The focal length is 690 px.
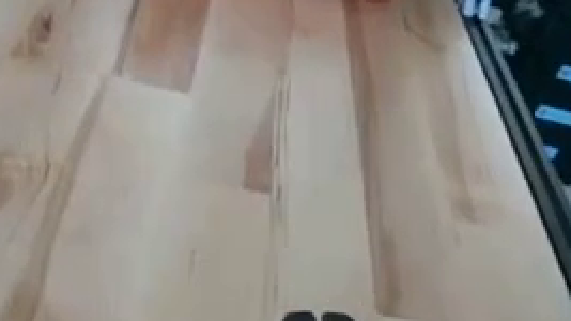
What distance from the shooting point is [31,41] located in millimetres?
346

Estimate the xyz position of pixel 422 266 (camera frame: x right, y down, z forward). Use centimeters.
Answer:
(5.7, 4.5, 29.1)

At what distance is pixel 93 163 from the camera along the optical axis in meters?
0.286

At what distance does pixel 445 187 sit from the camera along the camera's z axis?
34.4cm

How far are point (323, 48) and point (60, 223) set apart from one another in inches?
8.77

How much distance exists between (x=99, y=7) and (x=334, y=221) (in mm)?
192

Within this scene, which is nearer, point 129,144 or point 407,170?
point 129,144

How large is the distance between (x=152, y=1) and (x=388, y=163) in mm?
174

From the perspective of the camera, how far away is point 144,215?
27.0cm

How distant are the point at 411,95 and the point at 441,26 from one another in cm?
11.8

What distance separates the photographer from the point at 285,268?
268mm

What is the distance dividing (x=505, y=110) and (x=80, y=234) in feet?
0.917

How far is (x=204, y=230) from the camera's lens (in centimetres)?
27.3

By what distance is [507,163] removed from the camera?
1.244ft

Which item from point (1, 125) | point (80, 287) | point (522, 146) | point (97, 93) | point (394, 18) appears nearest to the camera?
point (80, 287)

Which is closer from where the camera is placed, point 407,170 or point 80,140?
point 80,140

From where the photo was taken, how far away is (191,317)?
0.773ft

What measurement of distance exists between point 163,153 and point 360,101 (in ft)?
0.423

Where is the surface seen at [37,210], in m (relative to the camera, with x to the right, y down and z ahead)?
(-0.093, 0.019, 0.256)

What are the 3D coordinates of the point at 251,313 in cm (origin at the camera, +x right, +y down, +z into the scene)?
(-1.2, 5.5, 24.4)

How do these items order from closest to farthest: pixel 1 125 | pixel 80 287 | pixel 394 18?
pixel 80 287 → pixel 1 125 → pixel 394 18

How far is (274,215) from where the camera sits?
29.2cm

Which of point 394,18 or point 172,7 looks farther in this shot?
point 394,18
